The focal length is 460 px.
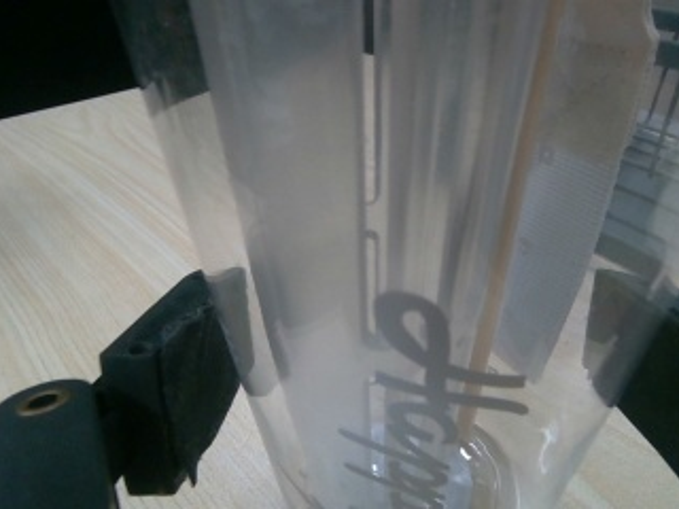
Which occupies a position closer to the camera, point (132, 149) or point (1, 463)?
point (1, 463)

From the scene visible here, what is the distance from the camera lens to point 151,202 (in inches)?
11.31

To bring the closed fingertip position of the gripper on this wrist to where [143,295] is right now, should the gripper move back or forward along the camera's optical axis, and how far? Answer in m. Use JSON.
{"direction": "forward", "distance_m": 0.109}

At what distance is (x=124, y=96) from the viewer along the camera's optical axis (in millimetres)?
443

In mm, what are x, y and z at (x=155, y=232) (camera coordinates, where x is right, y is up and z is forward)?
(-100, 12, 261)

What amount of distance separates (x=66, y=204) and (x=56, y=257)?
0.056 metres

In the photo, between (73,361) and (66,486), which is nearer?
(66,486)

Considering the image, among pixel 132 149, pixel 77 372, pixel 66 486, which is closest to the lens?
pixel 66 486

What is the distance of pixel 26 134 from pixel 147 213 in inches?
7.02

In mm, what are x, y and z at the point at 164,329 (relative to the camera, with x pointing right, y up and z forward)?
(-26, -11, 71)

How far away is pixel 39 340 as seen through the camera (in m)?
0.200

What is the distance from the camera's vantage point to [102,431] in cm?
6.3

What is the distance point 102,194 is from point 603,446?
296 mm

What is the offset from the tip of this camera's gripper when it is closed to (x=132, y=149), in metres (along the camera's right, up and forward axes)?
(-0.168, 0.083, 0.238)

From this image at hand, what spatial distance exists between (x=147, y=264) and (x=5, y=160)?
18.5 cm

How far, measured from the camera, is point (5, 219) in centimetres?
27.7

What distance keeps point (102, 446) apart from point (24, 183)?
31.9cm

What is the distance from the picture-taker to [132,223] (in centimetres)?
26.8

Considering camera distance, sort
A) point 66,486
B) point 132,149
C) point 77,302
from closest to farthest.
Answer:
point 66,486 < point 77,302 < point 132,149

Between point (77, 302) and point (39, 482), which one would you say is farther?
point (77, 302)

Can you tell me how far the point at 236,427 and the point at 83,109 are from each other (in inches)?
14.51

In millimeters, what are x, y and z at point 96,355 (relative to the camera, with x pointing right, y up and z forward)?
(-96, -40, 192)

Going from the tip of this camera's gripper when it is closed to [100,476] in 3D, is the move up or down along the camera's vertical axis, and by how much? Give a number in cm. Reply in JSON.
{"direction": "down", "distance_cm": 1.7}

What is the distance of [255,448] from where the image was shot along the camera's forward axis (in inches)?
6.12

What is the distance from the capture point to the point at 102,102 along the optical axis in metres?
0.432

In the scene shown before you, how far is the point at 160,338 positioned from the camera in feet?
0.225

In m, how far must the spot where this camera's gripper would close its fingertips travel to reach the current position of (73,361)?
0.150
